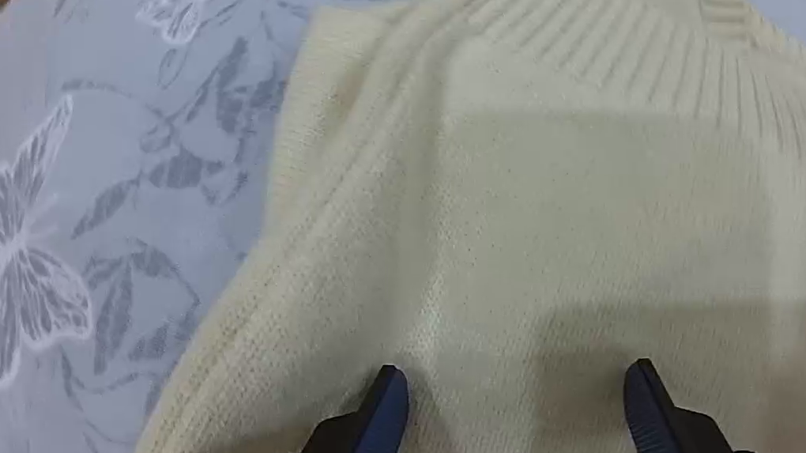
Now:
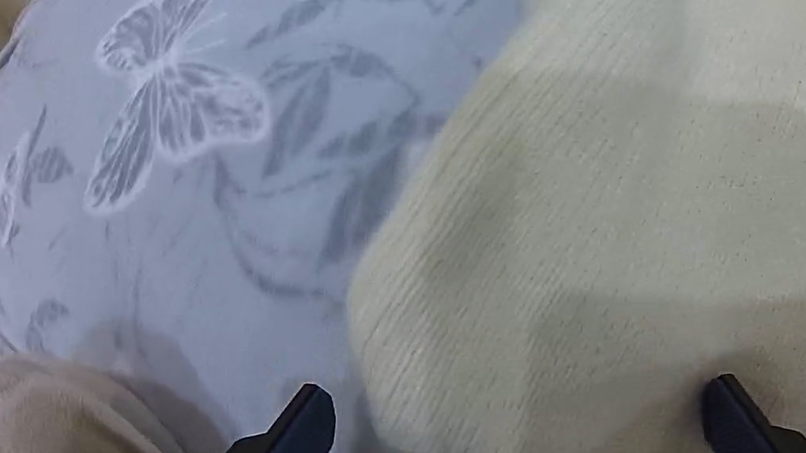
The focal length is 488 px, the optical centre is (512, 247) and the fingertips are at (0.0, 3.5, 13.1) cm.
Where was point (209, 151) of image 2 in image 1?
[55, 343]
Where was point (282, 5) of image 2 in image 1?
[96, 190]
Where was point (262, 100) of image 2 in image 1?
[86, 296]
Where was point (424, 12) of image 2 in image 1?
[202, 200]
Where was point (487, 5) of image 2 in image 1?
[254, 188]
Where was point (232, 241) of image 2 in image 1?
[82, 427]
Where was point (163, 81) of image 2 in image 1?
[18, 264]
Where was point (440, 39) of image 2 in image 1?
[214, 232]
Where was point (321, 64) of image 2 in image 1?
[124, 262]
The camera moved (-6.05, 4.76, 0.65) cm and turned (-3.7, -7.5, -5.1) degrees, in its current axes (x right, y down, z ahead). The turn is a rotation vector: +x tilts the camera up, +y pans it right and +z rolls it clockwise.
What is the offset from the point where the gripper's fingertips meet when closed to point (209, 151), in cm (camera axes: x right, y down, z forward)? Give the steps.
In image 1: (55, 343)
Lens distortion: too large to triangulate
Estimated depth ≈ 14.5 cm
Right of the camera ≈ -10.7 cm
Down from the camera ≈ -3.4 cm
Offset = (right, down, depth) - fingertips = (-10.7, -3.4, 14.5) - (0.0, 3.5, 13.1) = (-10.7, -6.9, 1.4) cm
Would closing now pinch that exact spot? no
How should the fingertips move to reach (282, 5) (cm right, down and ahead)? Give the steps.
In image 1: (96, 190)
Lens distortion: too large to triangulate
Estimated depth ≈ 16.1 cm
Right of the camera ≈ -9.2 cm
Down from the camera ≈ -9.6 cm
Offset = (right, down, depth) - fingertips = (-9.2, -9.6, 16.1) - (0.0, 3.5, 13.1) = (-9.2, -13.1, 3.0) cm
Would closing now pinch that exact spot? no
